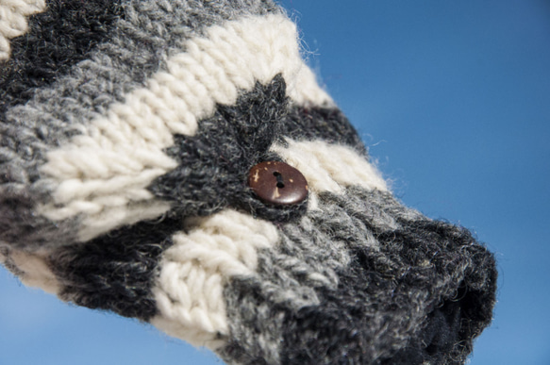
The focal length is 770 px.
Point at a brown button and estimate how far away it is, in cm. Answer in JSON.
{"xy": [277, 183], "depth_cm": 22.6}
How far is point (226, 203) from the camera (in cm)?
21.9
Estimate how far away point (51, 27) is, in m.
0.219
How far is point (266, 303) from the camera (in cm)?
20.6
